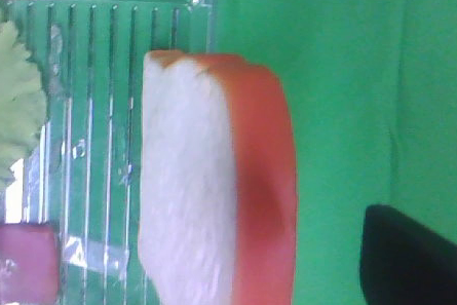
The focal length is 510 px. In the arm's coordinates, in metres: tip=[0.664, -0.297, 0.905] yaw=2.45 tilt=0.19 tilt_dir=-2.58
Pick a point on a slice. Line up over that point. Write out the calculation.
Slice: at (217, 229)
Spot straight below the gripper: (145, 123)
Gap right in the picture ≈ 0.018 m
Gap up in the picture ≈ -0.011 m
Picture right, in the arm's axes = (cos(yaw), sin(yaw)) = (cos(2.45), sin(2.45)) = (-0.770, 0.638)
Picture up, in the arm's axes = (-sin(yaw), cos(yaw)) = (-0.638, -0.770)
Move = gap right · picture right + gap up · picture up = 0.018 · (-0.770, 0.638) + (-0.011) · (-0.638, -0.770) = (-0.007, 0.020) m
Goal = tip + move = (0.664, -0.297) + (-0.007, 0.020) = (0.657, -0.277) m
Length of the move = √((-0.007)² + 0.020²) = 0.021 m
Lined up before moving (within 0.02 m)? 0.021 ≥ 0.02, so no
